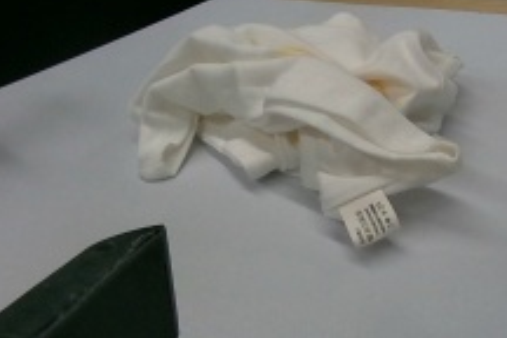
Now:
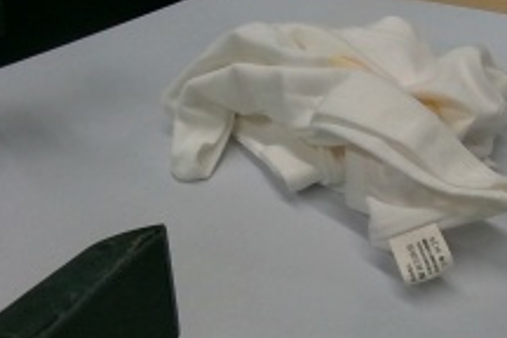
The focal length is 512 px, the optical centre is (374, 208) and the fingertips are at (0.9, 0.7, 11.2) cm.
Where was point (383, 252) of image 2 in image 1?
[335, 221]
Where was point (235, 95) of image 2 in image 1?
[196, 95]
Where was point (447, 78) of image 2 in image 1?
[388, 59]
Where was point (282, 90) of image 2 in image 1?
[237, 84]
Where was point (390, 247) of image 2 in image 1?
[341, 215]
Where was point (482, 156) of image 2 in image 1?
[429, 131]
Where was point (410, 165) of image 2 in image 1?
[354, 137]
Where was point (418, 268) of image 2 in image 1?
[367, 231]
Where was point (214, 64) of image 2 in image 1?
[175, 68]
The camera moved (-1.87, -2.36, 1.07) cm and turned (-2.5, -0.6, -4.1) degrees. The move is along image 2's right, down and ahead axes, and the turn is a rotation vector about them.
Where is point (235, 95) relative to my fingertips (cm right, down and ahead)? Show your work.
Match in image 1: (196, 95)
Lens distortion: small
Corrected for the turn = (196, 95) rotated by (2.5, 0.6, 4.1) degrees = (209, 59)
Disparity in y = 59 - 95 = -36 px
Pixels from centre = 59 - 208 = -149 px
Depth = (focal length * move down - pixels from centre * move ahead) / disparity = (512 * (-2.36) - (-149) * 1.07) / (-36) = (-1208.32 - (-159.43)) / (-36) = -1048.89 / (-36) = 29.1 cm
Right of the camera = (x - centre x) * depth / focal length = (235 - 374) * 29.1 / 512 = -7.9 cm
Down from the camera = (y - centre y) * depth / focal length = (95 - 208) * 29.1 / 512 = -6.4 cm
From the fingertips = (right, down, depth) - fingertips = (-7.9, -6.4, 29.1) - (0.9, 0.7, 11.2) = (-8.8, -7.1, 17.9) cm
If I closed now, would that point be between the fingertips? no
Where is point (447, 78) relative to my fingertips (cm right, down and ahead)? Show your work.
Match in image 1: (388, 59)
Lens distortion: small
Corrected for the turn = (388, 59) rotated by (2.5, 0.6, 4.1) degrees = (405, 36)
Disparity in x = 405 - 447 = -42 px
Pixels from centre = 405 - 374 = 31 px
Depth = (focal length * move right - pixels from centre * move ahead) / disparity = (512 * (-1.87) - 31 * 1.07) / (-42) = (-957.44 - 33.17) / (-42) = -990.61 / (-42) = 23.6 cm
Right of the camera = (x - centre x) * depth / focal length = (447 - 374) * 23.6 / 512 = 3.4 cm
Down from the camera = (y - centre y) * depth / focal length = (78 - 208) * 23.6 / 512 = -6.0 cm
From the fingertips = (right, down, depth) - fingertips = (3.4, -6.0, 23.6) - (0.9, 0.7, 11.2) = (2.5, -6.7, 12.4) cm
If I closed now, would that point be between the fingertips? no
